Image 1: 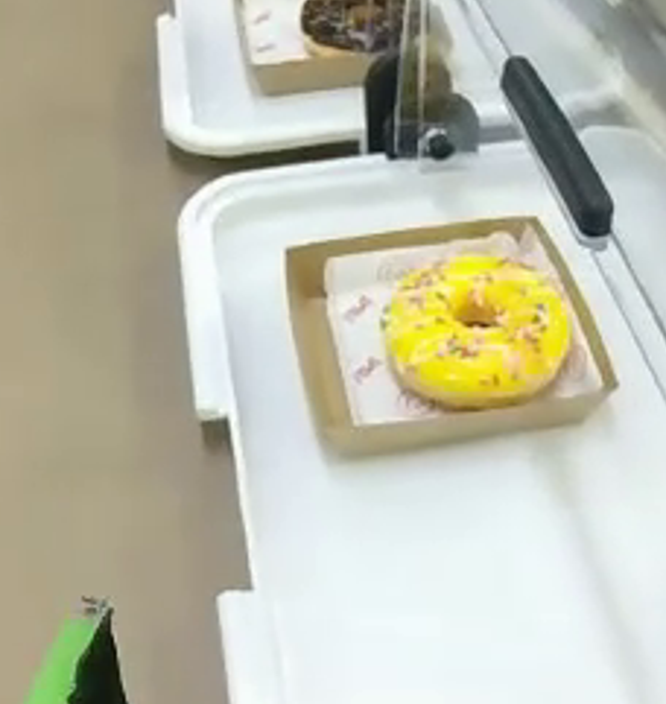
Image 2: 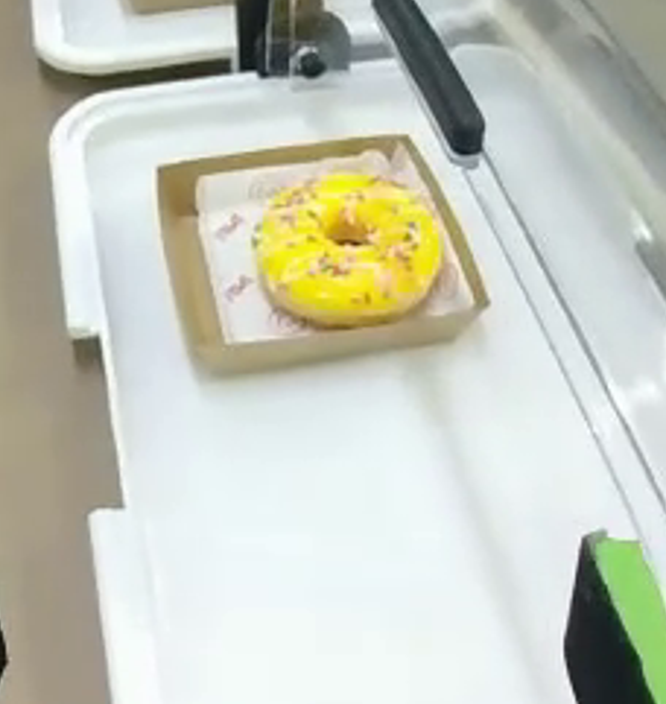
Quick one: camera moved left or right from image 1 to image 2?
right
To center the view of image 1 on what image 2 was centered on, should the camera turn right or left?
right
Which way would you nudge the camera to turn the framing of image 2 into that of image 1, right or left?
left
